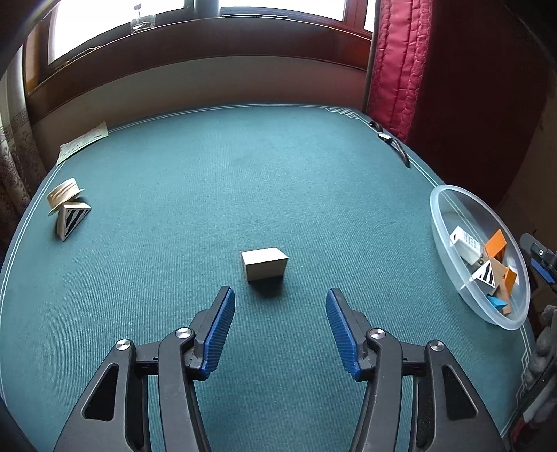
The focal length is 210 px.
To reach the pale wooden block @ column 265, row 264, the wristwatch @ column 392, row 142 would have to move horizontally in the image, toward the left.
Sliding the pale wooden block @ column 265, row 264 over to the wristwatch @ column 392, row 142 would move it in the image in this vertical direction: up.
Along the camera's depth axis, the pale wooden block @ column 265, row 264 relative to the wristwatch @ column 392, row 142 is closer.
